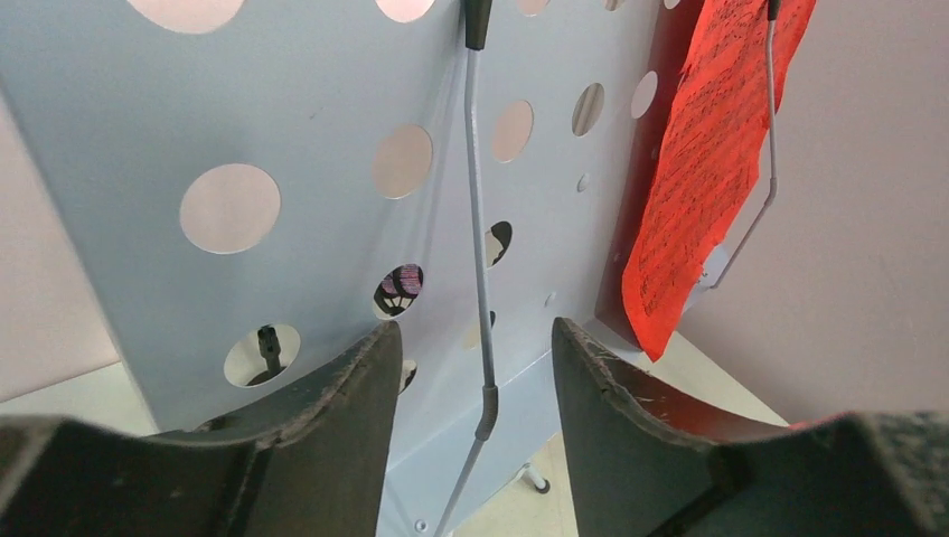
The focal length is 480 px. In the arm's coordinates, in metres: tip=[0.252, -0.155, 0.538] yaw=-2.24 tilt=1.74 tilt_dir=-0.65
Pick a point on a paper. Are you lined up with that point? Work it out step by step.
Paper: at (706, 172)
Spot straight below the gripper: (438, 475)
Offset right in the image ≈ 0.155 m
Offset up in the image ≈ 0.171 m
Image right, in the arm's axes = (cos(yaw), sin(yaw)) = (cos(-2.24), sin(-2.24)) = (-0.620, -0.784)
Image up, in the arm's axes = (-sin(yaw), cos(yaw)) = (0.784, -0.620)
Move = offset right * image right + offset up * image up = 0.155 * (-0.620, -0.784) + 0.171 * (0.784, -0.620) = (0.038, -0.228) m
New position = tip + move = (0.252, -0.155) + (0.038, -0.228) = (0.290, -0.383) m
Length of the move = sqrt(0.038^2 + (-0.228)^2) = 0.231 m
Lined up (within 0.02 m)? 0.231 >= 0.02, so no
